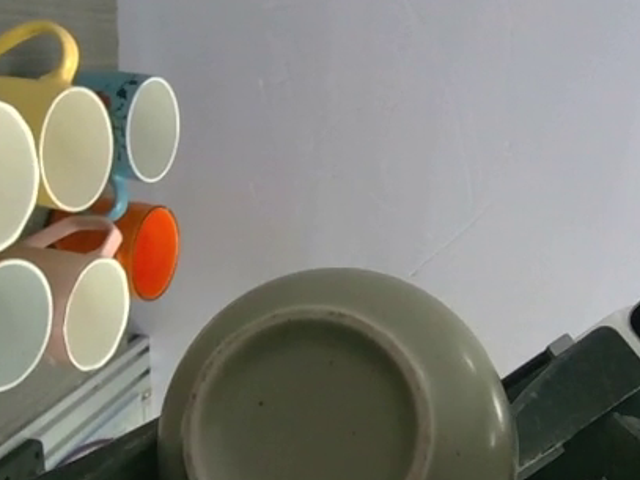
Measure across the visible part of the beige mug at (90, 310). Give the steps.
Real size ≈ 11.1 cm
Opposite edges: (57, 223), (109, 360)
Size in the image = √((109 - 57)² + (360 - 223)²) = 147 px
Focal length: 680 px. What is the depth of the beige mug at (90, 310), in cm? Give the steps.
Distance = focal length × real size / size in the image = 680 × 11.1 / 147 = 51.3 cm
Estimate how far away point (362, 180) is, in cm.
69.7
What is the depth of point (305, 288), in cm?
11.1
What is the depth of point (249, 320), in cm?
10.7
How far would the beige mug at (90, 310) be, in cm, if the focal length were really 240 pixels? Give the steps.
Distance = focal length × real size / size in the image = 240 × 11.1 / 147 = 18.1 cm
